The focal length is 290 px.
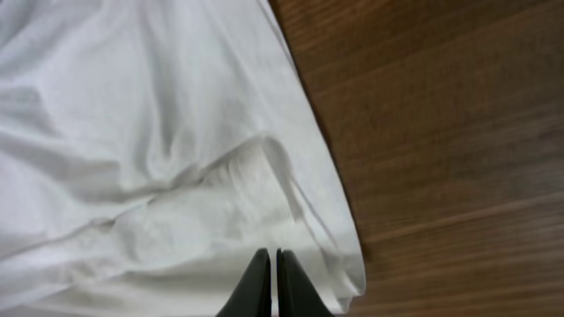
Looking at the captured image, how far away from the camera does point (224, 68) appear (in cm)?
17.4

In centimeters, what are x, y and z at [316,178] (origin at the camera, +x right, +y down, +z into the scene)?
(2.3, 1.3, 17.7)

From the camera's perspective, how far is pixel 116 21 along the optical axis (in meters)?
0.186

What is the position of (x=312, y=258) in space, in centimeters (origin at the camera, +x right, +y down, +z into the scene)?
(2.2, 6.8, 19.3)

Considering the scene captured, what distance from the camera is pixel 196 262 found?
0.741 feet

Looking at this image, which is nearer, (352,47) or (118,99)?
(352,47)

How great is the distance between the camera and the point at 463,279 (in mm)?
169

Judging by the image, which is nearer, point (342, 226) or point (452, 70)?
point (452, 70)

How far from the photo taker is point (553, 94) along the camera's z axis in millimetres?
133

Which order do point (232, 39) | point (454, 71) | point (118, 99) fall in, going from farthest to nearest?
point (118, 99)
point (232, 39)
point (454, 71)

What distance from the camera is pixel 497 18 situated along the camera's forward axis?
13.1 centimetres

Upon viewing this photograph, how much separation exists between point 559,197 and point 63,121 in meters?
0.325

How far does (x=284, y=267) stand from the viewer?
77mm

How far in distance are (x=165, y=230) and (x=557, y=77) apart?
255mm

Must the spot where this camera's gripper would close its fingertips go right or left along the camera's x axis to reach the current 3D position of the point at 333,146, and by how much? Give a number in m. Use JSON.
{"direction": "right", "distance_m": 0.032}

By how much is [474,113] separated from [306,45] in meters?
0.094

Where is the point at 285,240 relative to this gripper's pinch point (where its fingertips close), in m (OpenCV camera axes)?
(0.005, 0.022, 0.102)

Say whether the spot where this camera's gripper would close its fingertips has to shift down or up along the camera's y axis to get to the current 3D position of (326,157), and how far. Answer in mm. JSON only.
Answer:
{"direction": "up", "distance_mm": 35}

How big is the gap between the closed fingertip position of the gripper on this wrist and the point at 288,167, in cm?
9.0

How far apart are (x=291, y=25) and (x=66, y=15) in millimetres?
161

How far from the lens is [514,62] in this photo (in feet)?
0.438

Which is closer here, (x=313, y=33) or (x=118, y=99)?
(x=313, y=33)

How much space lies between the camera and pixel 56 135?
22.9 centimetres

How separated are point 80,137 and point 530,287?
317mm

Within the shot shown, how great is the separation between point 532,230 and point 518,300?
4.5 cm

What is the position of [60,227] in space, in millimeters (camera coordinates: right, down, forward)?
(-200, 64, 259)

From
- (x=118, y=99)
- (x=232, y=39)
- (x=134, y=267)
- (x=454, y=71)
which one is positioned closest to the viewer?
(x=454, y=71)
